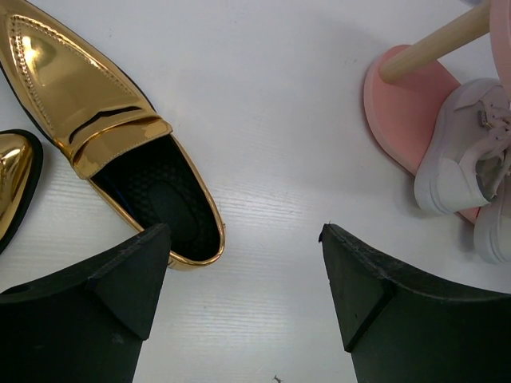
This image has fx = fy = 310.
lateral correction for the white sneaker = Right.
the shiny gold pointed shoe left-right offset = Left 9 centimeters.
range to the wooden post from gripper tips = 34 centimeters.
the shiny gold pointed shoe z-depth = 23 centimeters.
